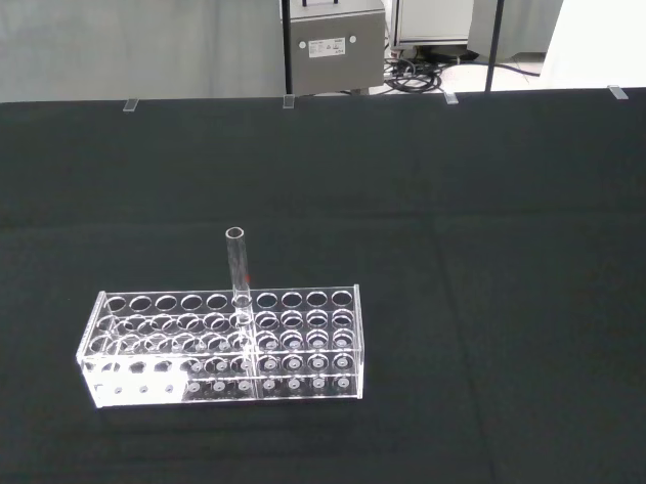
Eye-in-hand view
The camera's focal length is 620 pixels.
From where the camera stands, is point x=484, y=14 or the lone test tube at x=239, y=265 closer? the lone test tube at x=239, y=265
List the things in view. I can see a clear rack, a test tube, a black cloth-like surface, pieces of tape, a grey metal box and black cables.
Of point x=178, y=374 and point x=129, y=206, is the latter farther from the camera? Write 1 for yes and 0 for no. 1
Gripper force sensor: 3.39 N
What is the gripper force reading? The gripper force reading is 3.39 N.
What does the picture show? A clear rack holding a single test tube stands on a black surface, with a grey metal box and cables in the background.
